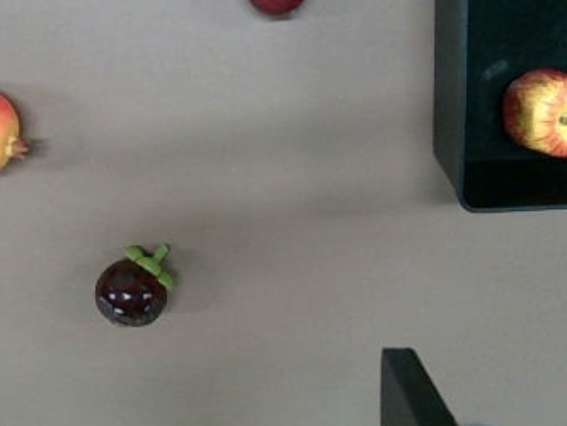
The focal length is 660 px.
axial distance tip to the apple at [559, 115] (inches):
13
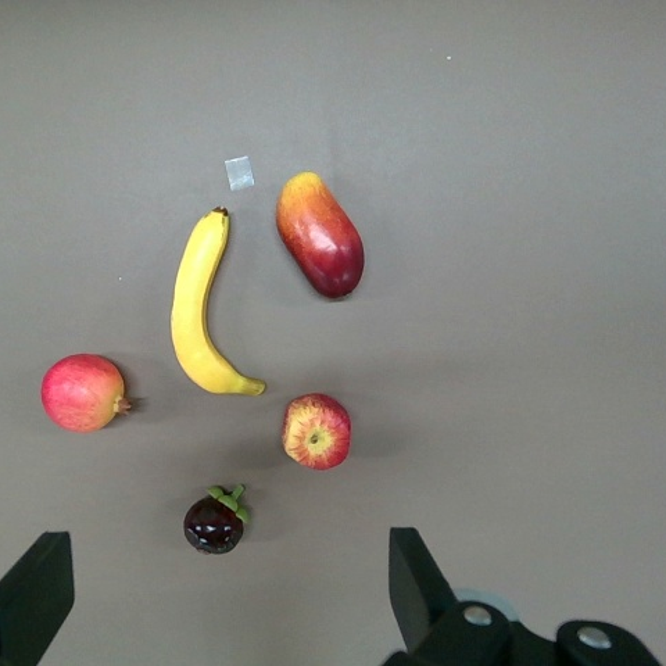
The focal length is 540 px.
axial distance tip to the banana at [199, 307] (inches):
14
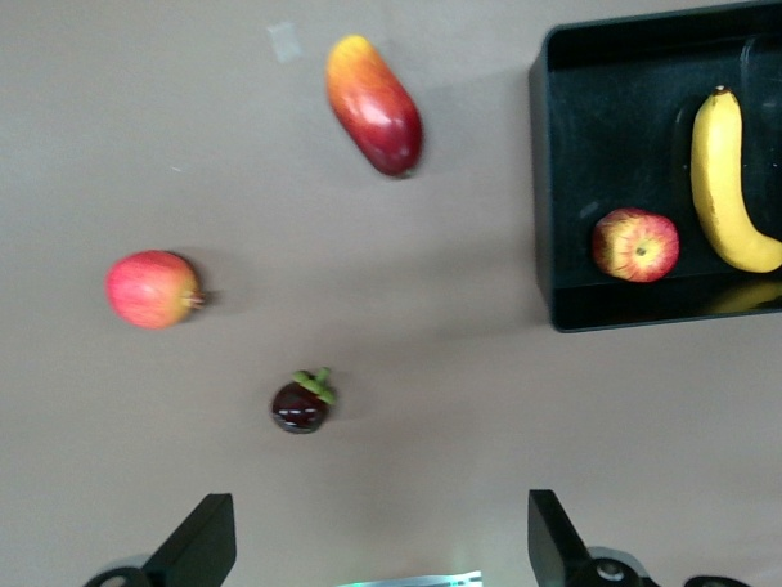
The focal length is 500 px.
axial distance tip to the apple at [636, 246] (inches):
11
